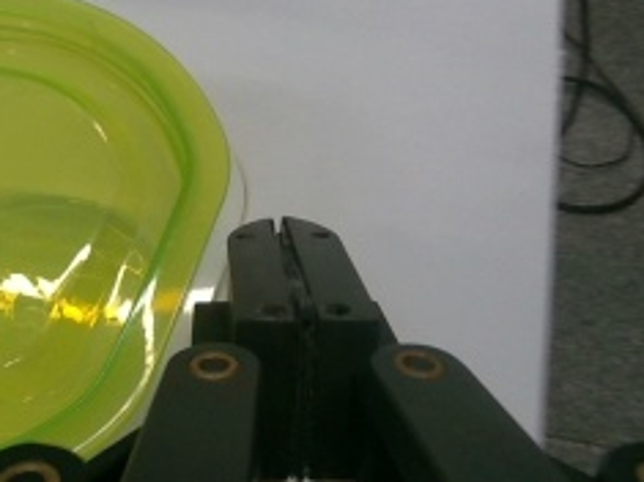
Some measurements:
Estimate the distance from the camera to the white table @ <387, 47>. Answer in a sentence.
Its depth is about 0.209 m.

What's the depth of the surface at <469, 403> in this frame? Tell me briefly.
Somewhere near 0.067 m.

